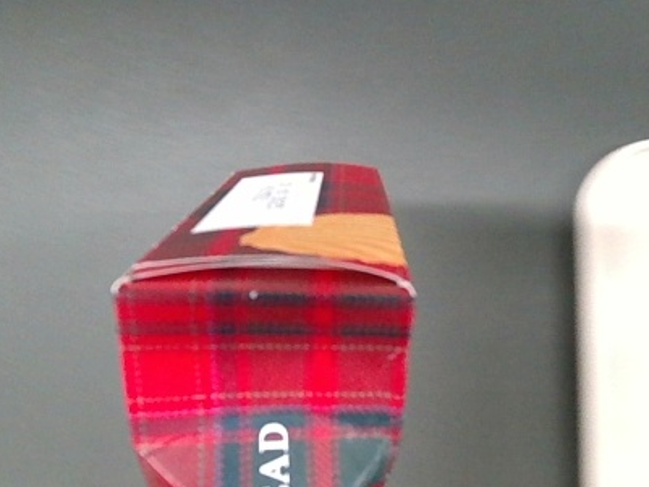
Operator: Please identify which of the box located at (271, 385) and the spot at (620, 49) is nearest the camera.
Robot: the box located at (271, 385)
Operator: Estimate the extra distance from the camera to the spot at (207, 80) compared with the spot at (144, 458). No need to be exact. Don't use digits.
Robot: two hundred fifty-five millimetres
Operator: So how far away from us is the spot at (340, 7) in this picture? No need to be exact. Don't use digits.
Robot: three hundred twenty-four millimetres
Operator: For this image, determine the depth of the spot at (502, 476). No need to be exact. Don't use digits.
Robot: three hundred forty-four millimetres
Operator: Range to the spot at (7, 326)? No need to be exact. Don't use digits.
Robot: three hundred fifty-nine millimetres
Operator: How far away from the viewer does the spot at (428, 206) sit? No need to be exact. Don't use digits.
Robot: three hundred thirty-one millimetres
